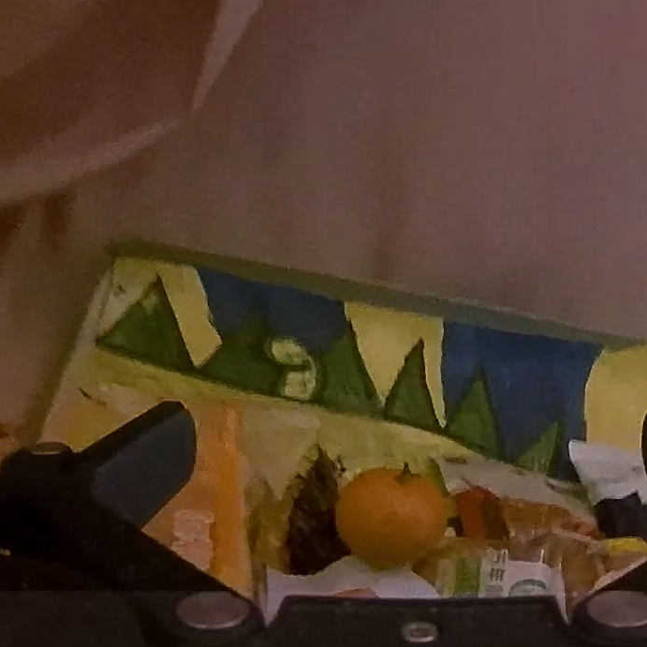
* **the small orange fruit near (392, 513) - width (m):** 0.036
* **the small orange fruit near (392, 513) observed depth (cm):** 21.1
